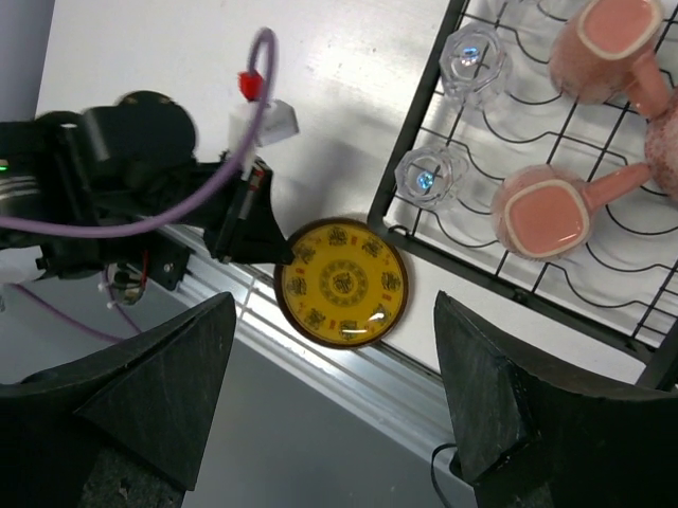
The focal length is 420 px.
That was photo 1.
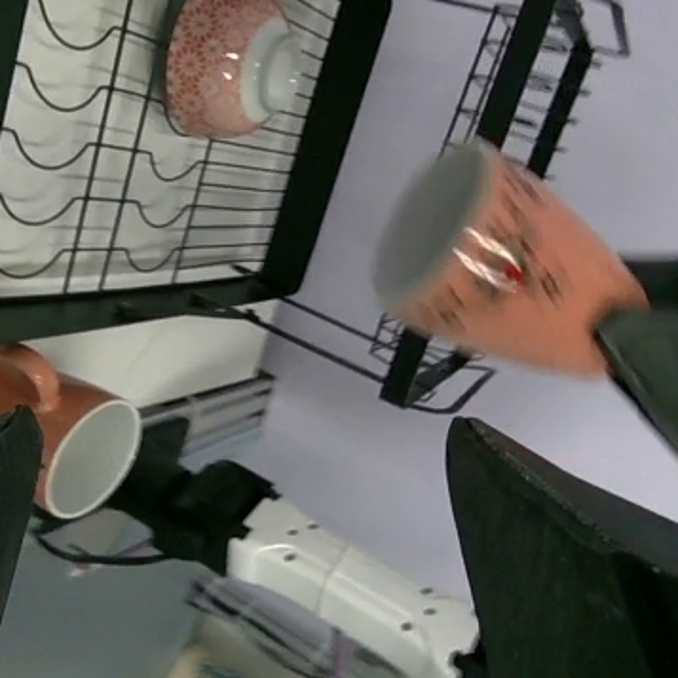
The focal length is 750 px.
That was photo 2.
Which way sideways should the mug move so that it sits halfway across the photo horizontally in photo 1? left
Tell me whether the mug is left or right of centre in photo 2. left
